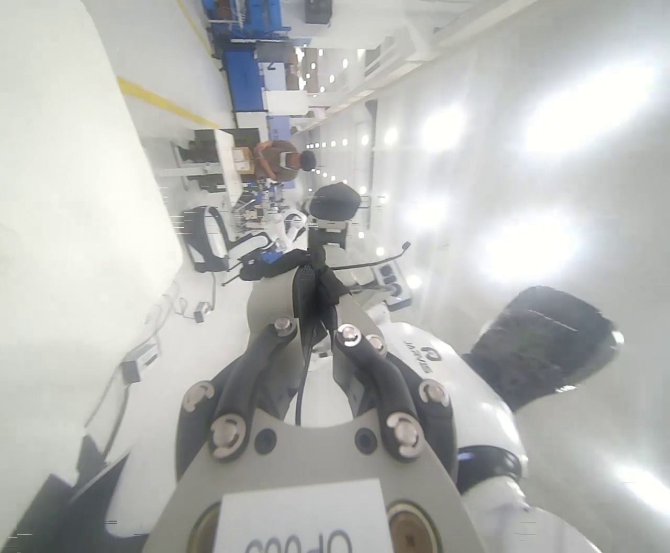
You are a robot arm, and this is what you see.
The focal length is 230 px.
Q1. What is the distance between the camera and pixel x=181, y=153? (in meters) Leave out the unit.
A1. 2.48

Q2. What is the distance between the camera and pixel x=478, y=17? (in meters) Leave out the unit.
A2. 2.86

Q3. What is the distance between the camera and pixel x=542, y=57? (in meters) Leave out the unit.
A3. 2.51

